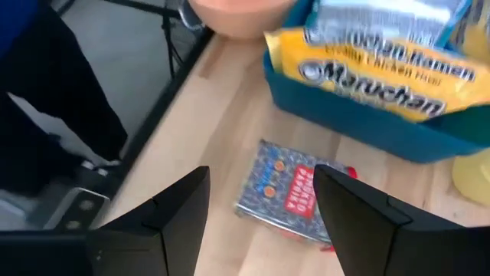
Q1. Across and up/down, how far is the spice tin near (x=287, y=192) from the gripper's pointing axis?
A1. 23 millimetres to the right; 52 millimetres down

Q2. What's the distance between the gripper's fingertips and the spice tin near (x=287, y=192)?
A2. 88 millimetres

